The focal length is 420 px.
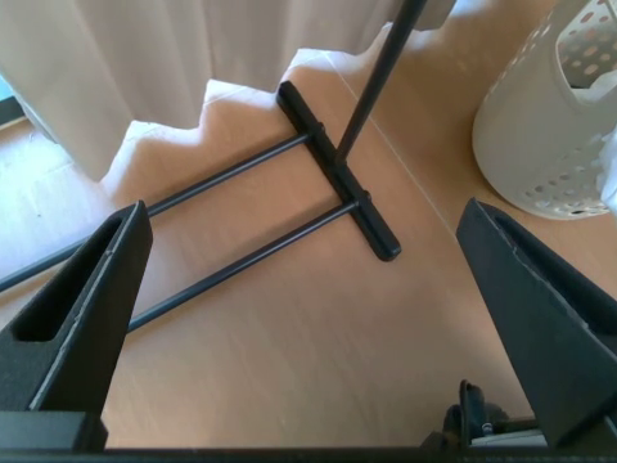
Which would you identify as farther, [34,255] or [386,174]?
[386,174]

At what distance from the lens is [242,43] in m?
0.700

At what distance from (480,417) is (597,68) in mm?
747

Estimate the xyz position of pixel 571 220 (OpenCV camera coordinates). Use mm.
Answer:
(516, -22, 862)

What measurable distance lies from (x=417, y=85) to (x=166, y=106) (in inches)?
20.70

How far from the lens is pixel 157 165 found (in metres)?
0.763

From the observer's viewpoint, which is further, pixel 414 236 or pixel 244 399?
pixel 414 236

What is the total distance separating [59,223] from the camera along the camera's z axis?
695mm

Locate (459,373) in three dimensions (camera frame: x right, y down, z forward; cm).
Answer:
(25.5, 24.1, 72.9)

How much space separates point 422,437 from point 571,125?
0.518m

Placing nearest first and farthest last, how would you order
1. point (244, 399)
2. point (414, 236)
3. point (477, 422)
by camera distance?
1. point (477, 422)
2. point (244, 399)
3. point (414, 236)

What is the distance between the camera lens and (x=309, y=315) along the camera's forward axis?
720 mm

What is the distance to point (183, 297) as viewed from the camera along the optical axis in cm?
68.1

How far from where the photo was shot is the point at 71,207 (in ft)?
2.321

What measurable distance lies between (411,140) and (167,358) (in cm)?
61.5

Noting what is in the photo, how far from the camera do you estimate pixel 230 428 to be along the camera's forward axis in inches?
25.40

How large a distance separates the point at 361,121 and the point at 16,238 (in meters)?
0.603

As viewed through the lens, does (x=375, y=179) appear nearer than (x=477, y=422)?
No

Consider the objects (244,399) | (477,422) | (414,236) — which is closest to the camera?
(477,422)

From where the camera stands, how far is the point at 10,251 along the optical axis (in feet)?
2.183

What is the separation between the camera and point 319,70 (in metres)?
0.879

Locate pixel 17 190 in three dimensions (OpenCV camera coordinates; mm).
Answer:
(-513, -72, 698)

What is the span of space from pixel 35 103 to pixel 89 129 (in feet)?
0.423
